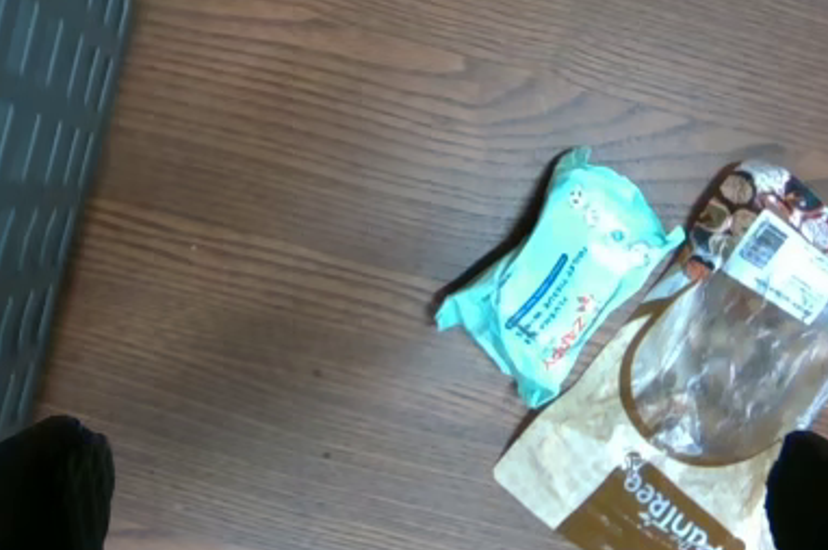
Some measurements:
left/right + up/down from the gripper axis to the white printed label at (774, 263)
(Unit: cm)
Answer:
right by 17.2 centimeters / down by 10.7 centimeters
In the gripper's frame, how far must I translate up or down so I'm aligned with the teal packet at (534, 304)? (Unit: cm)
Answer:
down by 12.5 centimeters
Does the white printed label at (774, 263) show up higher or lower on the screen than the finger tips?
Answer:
higher
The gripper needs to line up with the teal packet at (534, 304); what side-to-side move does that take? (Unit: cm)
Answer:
right by 5.0 centimeters
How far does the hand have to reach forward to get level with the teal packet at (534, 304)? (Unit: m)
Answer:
about 0.226 meters
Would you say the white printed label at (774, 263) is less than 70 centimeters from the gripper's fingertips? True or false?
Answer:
true
